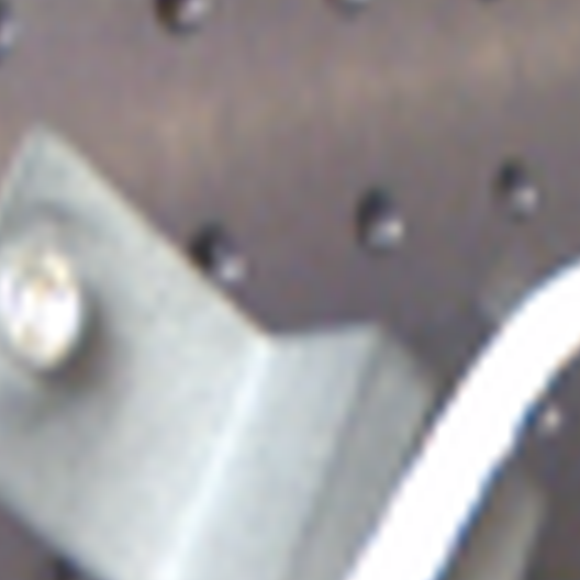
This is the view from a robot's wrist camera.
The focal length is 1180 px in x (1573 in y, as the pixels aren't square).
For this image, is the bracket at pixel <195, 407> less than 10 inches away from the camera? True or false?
True.

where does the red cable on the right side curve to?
it's white, not red, and curves up to the right edge

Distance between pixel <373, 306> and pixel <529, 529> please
1.4 inches.

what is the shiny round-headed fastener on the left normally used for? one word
fastening

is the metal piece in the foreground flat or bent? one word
bent

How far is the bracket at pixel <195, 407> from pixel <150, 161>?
0.9 inches.

